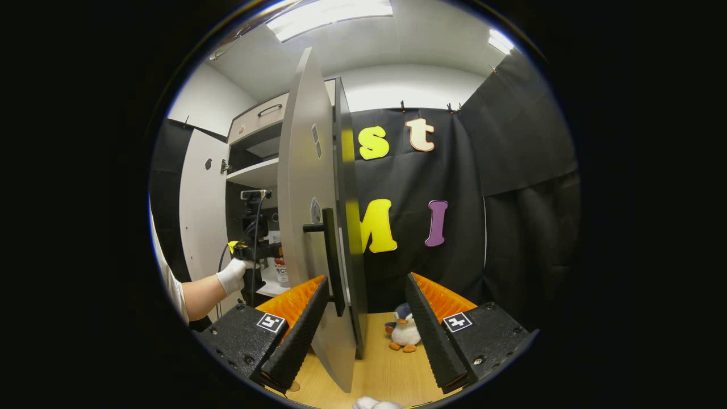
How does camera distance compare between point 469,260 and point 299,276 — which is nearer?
point 299,276

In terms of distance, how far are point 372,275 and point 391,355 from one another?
1.855 ft

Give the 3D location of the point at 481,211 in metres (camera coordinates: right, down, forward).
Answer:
(0.786, -0.081, 1.012)

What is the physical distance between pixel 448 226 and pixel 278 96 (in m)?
1.14

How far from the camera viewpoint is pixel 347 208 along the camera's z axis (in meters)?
0.45

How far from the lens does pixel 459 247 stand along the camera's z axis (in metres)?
1.01

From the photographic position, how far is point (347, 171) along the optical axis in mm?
497

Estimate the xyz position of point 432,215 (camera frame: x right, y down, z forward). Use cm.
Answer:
(42.4, -4.4, 102.0)

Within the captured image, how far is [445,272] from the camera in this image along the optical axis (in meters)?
1.01

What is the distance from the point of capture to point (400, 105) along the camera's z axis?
1.10 m

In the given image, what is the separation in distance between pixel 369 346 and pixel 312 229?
0.63 meters

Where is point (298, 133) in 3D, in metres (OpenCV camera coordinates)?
(-0.075, -0.124, 0.199)

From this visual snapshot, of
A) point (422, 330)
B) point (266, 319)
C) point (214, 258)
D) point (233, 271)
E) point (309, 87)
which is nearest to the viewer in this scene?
point (266, 319)

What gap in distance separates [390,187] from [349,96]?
97.3 centimetres

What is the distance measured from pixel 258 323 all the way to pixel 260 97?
2882mm

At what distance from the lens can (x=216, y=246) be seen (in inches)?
21.30

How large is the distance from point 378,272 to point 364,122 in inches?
41.78

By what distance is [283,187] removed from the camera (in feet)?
0.57

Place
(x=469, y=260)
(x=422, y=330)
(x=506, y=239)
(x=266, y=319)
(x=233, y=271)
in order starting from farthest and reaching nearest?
(x=469, y=260), (x=506, y=239), (x=233, y=271), (x=422, y=330), (x=266, y=319)

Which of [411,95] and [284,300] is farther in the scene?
[411,95]

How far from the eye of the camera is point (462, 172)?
1032mm

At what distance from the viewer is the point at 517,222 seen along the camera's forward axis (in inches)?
28.79

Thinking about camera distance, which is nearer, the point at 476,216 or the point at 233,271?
the point at 233,271
